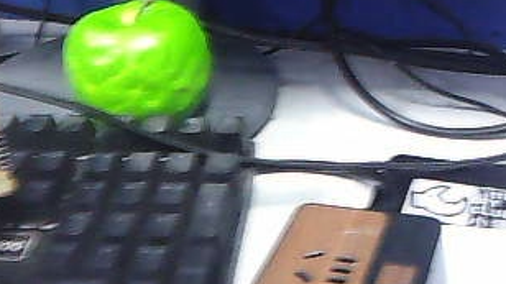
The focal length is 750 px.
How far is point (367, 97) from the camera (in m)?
0.46
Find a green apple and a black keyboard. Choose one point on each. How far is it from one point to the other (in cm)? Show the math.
Green apple: at (138, 53), depth ≈ 39.7 cm
Black keyboard: at (99, 273), depth ≈ 30.1 cm
Offset in the image plane ≈ 8.8 cm
Depth offset = 39.7 - 30.1 = 9.6 cm
Distance = √(offset in the image plane² + depth offset²) = √(8.8² + 9.6²) = 13.0 cm
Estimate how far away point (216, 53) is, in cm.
53.6
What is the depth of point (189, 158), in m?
0.36
